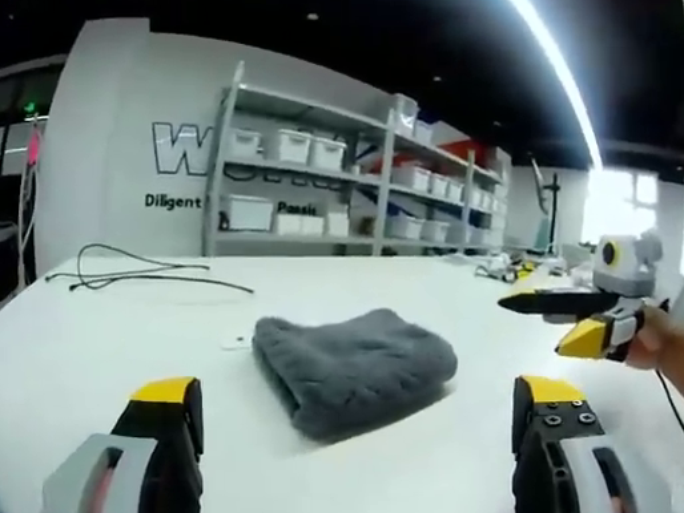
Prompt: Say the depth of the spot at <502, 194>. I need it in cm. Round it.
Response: 444 cm.

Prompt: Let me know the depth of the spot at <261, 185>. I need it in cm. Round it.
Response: 252 cm.

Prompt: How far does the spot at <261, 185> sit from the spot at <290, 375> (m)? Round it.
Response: 2.52 m.

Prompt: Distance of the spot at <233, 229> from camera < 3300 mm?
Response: Yes.

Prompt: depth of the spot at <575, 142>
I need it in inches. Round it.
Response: 134 in.

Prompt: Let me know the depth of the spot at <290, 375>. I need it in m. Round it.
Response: 0.22 m.

